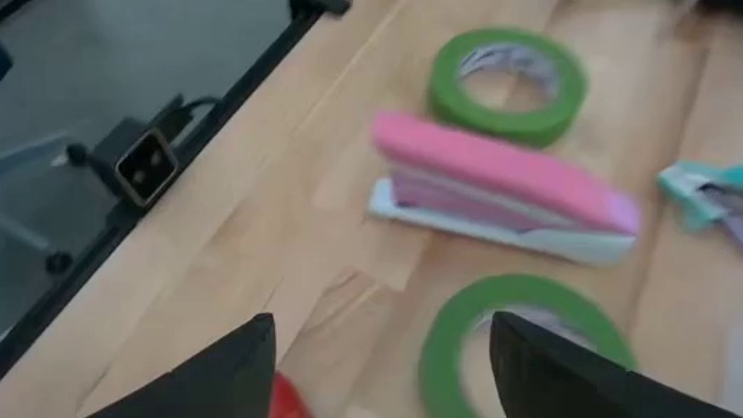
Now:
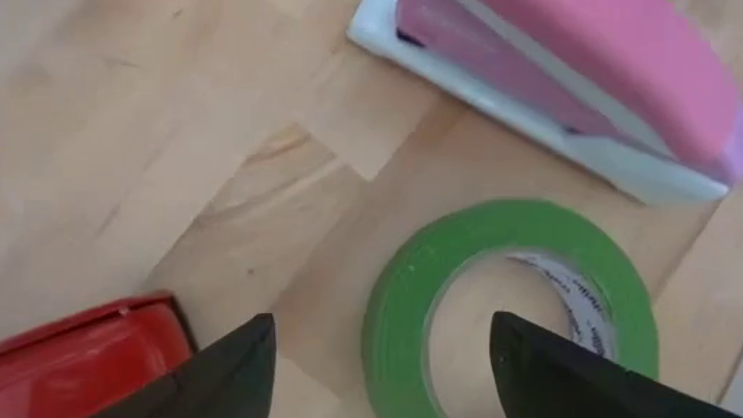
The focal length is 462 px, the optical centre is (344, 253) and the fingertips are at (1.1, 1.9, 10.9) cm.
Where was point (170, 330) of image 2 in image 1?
[293, 413]
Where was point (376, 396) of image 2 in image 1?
out of view
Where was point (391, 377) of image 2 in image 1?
[442, 401]
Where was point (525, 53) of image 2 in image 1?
[468, 194]
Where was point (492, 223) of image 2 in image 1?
[485, 292]
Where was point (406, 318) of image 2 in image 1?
[442, 359]
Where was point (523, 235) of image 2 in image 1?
[510, 296]
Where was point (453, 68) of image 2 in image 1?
[435, 214]
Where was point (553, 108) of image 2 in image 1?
[502, 221]
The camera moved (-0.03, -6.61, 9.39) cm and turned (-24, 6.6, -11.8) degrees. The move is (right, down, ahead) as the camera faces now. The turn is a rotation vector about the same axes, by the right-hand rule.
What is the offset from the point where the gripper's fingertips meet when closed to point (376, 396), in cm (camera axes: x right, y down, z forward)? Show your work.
Match in image 1: out of view, so can't triangulate
Estimated depth ≈ 17.2 cm
Right of the camera = (x - centre x) * depth / focal length = (376 - 344) * 17.2 / 462 = 1.2 cm
Down from the camera = (y - centre y) * depth / focal length = (396 - 253) * 17.2 / 462 = 5.3 cm
From the fingertips = (right, down, depth) - fingertips = (1.2, 5.3, 17.2) - (1.1, 1.9, 10.9) = (0.1, 3.4, 6.3) cm
Would the fingertips close on that exact spot? no
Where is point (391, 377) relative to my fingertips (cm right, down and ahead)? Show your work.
Match in image 1: (442, 401)
Lens distortion: small
Without the rotation = (442, 401) rotated by (24, -6.6, 11.8) degrees = (373, 213)
Parallax in y = 213 - 377 = -164 px
Pixels from centre = 213 - 253 = -40 px
Depth = (focal length * move down - pixels from centre * move ahead) / parallax = (462 * (-6.61) - (-40) * 9.39) / (-164) = (-3053.82 - (-375.6)) / (-164) = -2678.22 / (-164) = 16.3 cm
Right of the camera = (x - centre x) * depth / focal length = (391 - 344) * 16.3 / 462 = 1.7 cm
Down from the camera = (y - centre y) * depth / focal length = (377 - 253) * 16.3 / 462 = 4.4 cm
From the fingertips = (right, down, depth) - fingertips = (1.7, 4.4, 16.3) - (1.1, 1.9, 10.9) = (0.6, 2.5, 5.4) cm
Would the fingertips close on that exact spot? no
